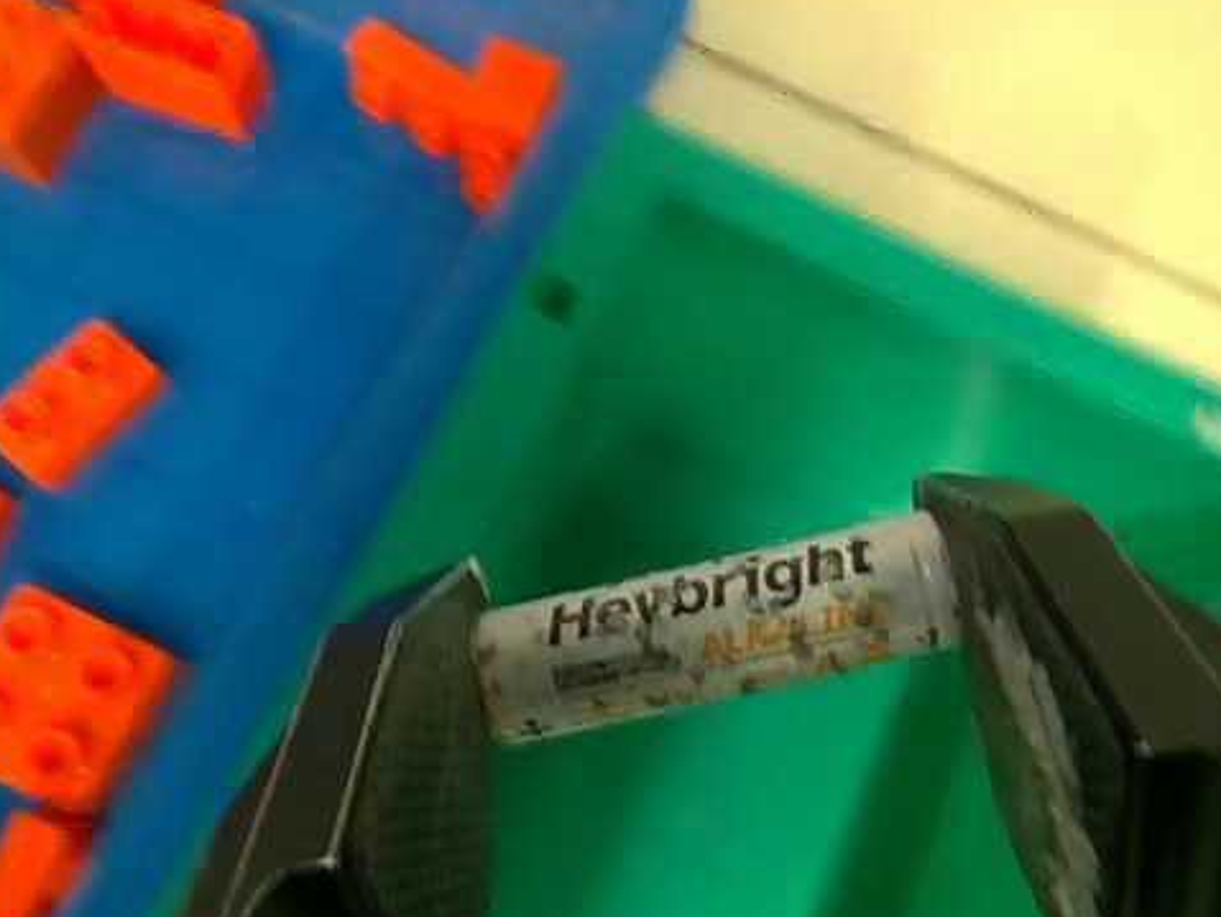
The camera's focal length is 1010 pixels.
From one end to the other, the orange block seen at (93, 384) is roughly three centimetres.
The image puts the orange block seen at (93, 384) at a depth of nineteen centimetres.
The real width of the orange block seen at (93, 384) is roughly two centimetres.
